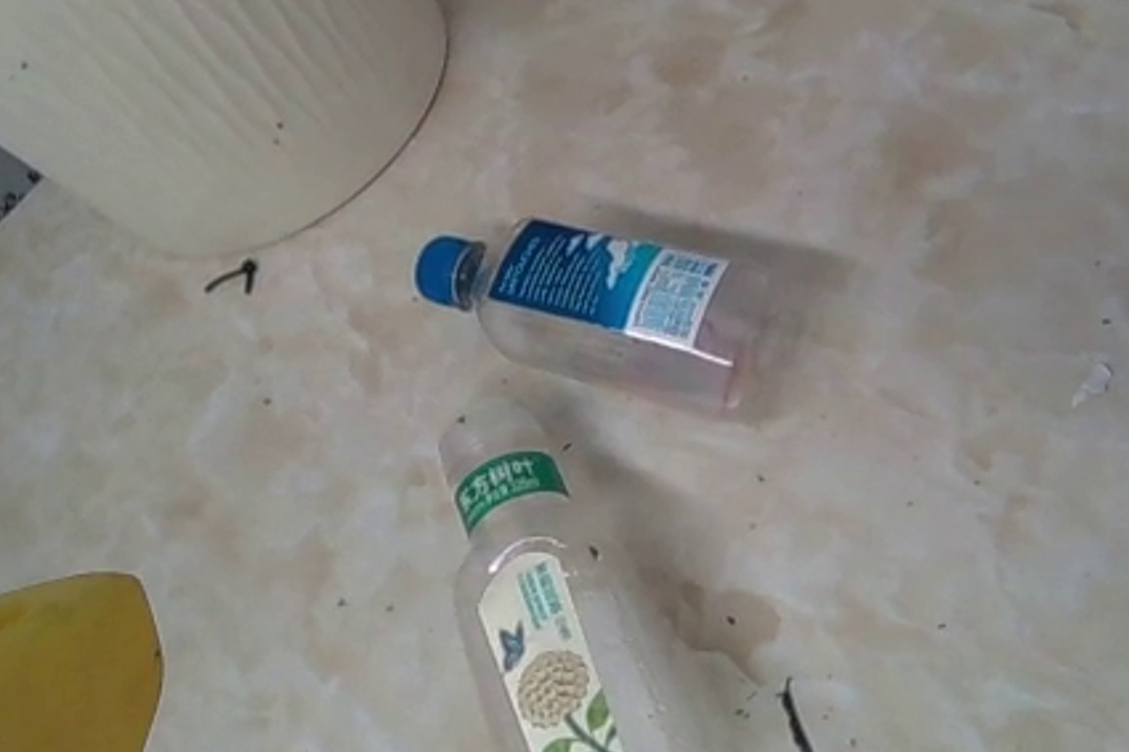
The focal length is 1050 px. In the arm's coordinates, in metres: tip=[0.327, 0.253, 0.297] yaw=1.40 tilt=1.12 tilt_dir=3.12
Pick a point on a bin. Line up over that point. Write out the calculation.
Bin: at (142, 35)
Going straight down, the gripper lands: below the picture
Error right in the picture ~ -0.255 m
Error up in the picture ~ 0.294 m
Picture right, in the arm's axes = (cos(yaw), sin(yaw)) = (cos(1.40), sin(1.40)) = (0.170, 0.985)
Picture up, in the arm's axes = (-sin(yaw), cos(yaw)) = (-0.985, 0.170)
Move = error right * picture right + error up * picture up = -0.255 * (0.170, 0.985) + 0.294 * (-0.985, 0.170) = (-0.333, -0.201) m
New position = tip + move = (0.327, 0.253) + (-0.333, -0.201) = (-0.006, 0.052) m
Length of the move = sqrt((-0.333)**2 + (-0.201)**2) = 0.389 m
Already lined up (within 0.02 m)? 0.389 >= 0.02, so no
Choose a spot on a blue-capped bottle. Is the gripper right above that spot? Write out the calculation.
Blue-capped bottle: at (609, 306)
Going straight down, the gripper lands: below the picture
Error right in the picture ~ -0.083 m
Error up in the picture ~ 0.189 m
Picture right, in the arm's axes = (cos(yaw), sin(yaw)) = (cos(1.40), sin(1.40)) = (0.170, 0.985)
Picture up, in the arm's axes = (-sin(yaw), cos(yaw)) = (-0.985, 0.170)
Move = error right * picture right + error up * picture up = -0.083 * (0.170, 0.985) + 0.189 * (-0.985, 0.170) = (-0.200, -0.050) m
New position = tip + move = (0.327, 0.253) + (-0.200, -0.050) = (0.127, 0.203) m
Length of the move = sqrt((-0.200)**2 + (-0.050)**2) = 0.206 m
Lined up (within 0.02 m)? 0.206 >= 0.02, so no
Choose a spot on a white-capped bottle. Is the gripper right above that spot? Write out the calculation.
White-capped bottle: at (553, 673)
Going straight down, the gripper lands: below the picture
Error right in the picture ~ -0.100 m
Error up in the picture ~ 0.058 m
Picture right, in the arm's axes = (cos(yaw), sin(yaw)) = (cos(1.40), sin(1.40)) = (0.170, 0.985)
Picture up, in the arm's axes = (-sin(yaw), cos(yaw)) = (-0.985, 0.170)
Move = error right * picture right + error up * picture up = -0.100 * (0.170, 0.985) + 0.058 * (-0.985, 0.170) = (-0.074, -0.089) m
New position = tip + move = (0.327, 0.253) + (-0.074, -0.089) = (0.253, 0.164) m
Length of the move = sqrt((-0.074)**2 + (-0.089)**2) = 0.116 m
Lined up (within 0.02 m)? 0.116 >= 0.02, so no
